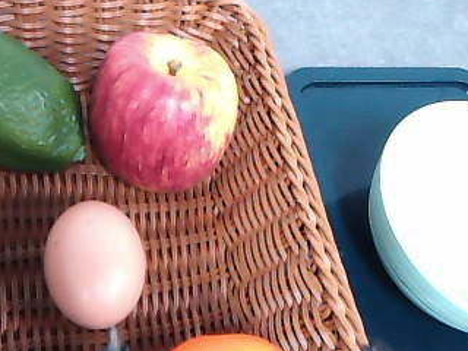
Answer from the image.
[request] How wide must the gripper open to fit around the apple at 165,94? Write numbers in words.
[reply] seven centimetres
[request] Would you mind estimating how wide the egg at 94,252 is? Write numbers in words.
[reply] four centimetres
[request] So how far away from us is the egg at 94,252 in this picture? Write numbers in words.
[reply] twenty-eight centimetres
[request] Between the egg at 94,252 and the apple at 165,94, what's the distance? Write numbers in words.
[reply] eight centimetres
